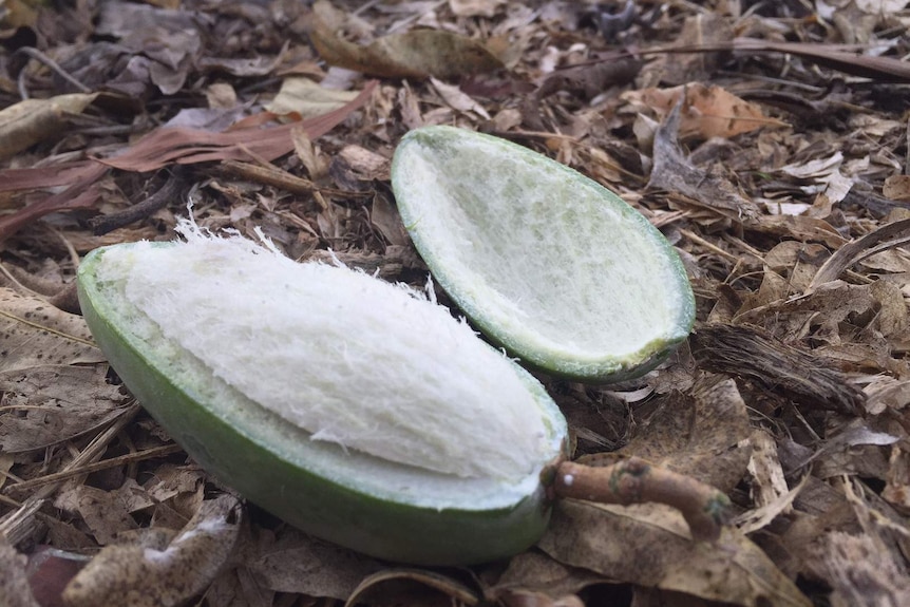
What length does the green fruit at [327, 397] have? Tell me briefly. close to 0.138 m
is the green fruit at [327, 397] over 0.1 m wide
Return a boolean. False
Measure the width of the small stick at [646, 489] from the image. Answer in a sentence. I'd put it at 0.009 m.
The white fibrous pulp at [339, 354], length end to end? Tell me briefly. 0.132 m, roughly.
